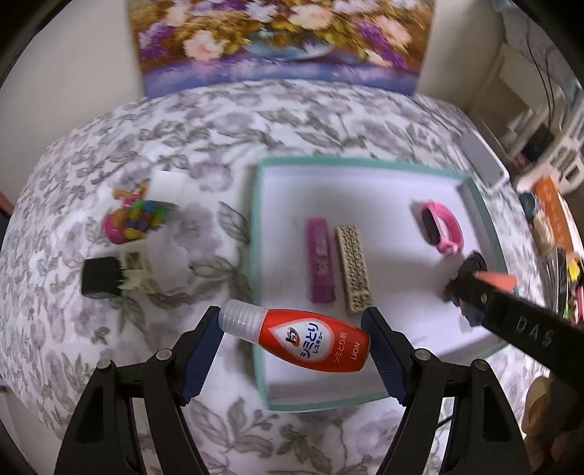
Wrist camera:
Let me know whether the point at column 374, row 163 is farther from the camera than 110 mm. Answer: Yes
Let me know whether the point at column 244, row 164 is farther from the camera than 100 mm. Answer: Yes
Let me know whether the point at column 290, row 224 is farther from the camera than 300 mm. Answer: No
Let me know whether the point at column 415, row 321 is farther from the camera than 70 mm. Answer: Yes
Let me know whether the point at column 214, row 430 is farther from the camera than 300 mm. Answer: No
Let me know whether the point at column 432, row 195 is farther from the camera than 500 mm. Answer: No
